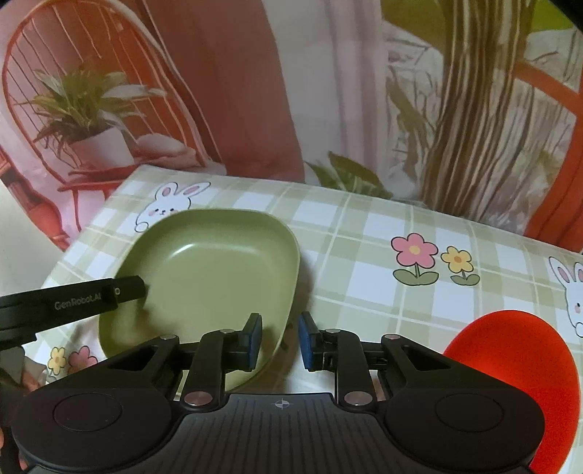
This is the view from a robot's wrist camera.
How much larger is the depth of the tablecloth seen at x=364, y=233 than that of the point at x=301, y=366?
2.4 inches
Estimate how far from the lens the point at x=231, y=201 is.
10.9 inches
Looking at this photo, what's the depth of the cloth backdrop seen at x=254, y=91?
9.2 inches
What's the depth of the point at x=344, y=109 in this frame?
8.8 inches
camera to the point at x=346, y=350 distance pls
3.2 inches
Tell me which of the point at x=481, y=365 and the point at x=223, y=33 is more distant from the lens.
the point at x=223, y=33
